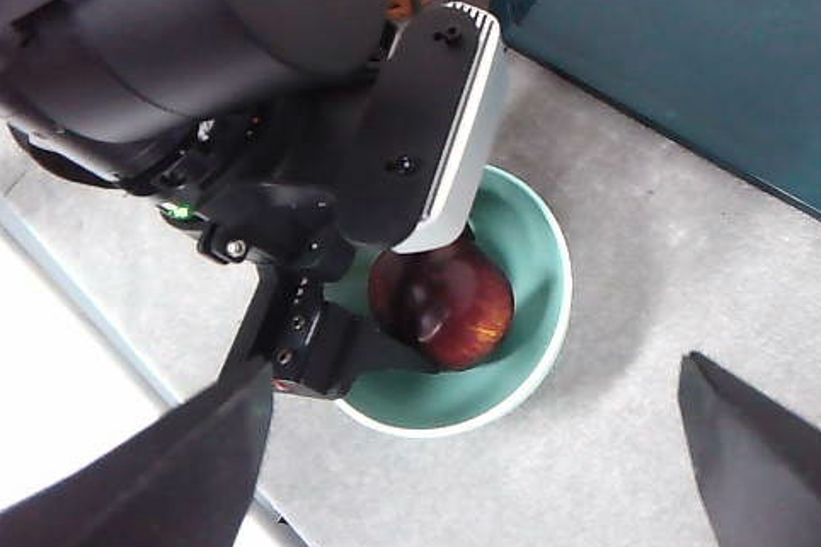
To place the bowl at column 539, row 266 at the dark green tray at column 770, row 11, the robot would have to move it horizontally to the right in the image.
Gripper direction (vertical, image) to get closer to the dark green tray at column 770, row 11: up.
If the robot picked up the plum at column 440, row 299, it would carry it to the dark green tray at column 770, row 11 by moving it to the right in the frame.
